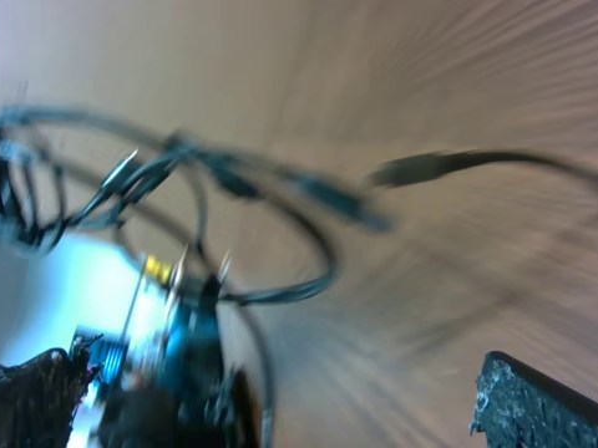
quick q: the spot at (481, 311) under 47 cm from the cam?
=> yes
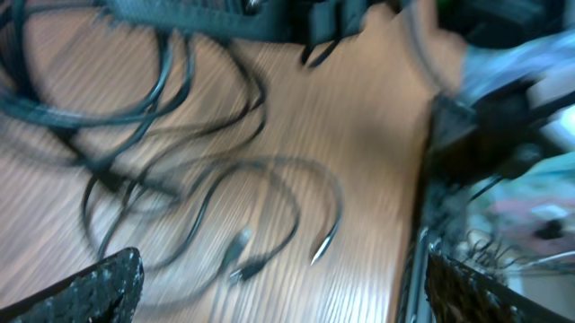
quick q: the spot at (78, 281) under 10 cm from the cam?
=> yes
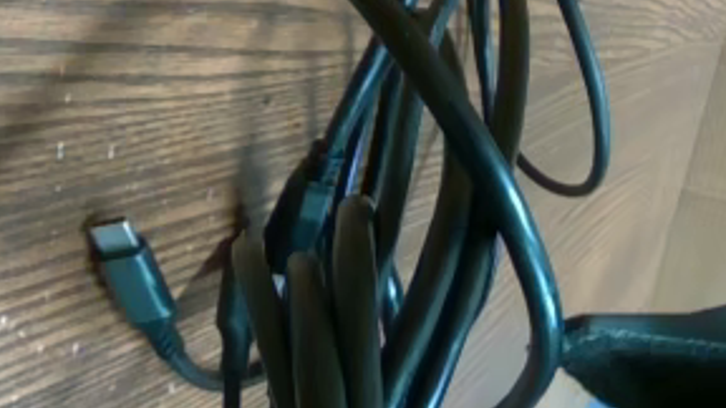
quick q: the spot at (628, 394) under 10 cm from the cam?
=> no
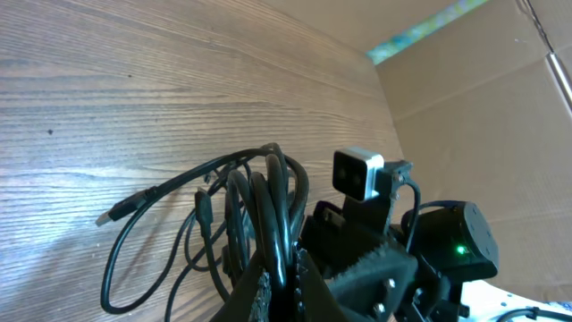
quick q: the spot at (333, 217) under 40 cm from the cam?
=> yes
